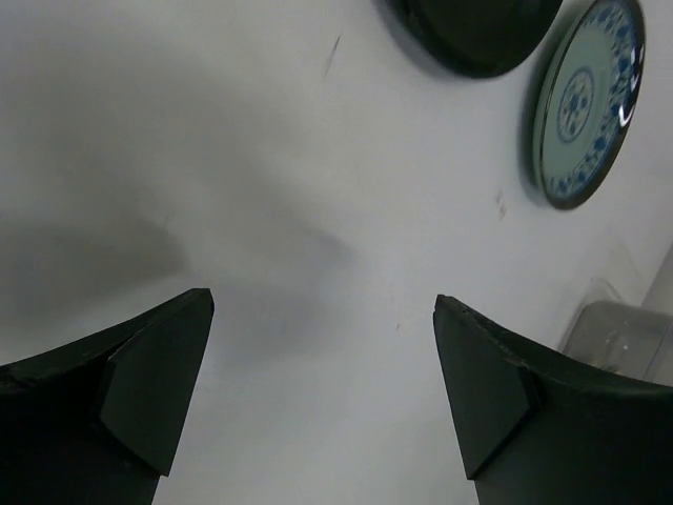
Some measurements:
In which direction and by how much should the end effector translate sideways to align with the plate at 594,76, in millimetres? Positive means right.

+205

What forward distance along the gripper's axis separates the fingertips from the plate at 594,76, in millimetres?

230

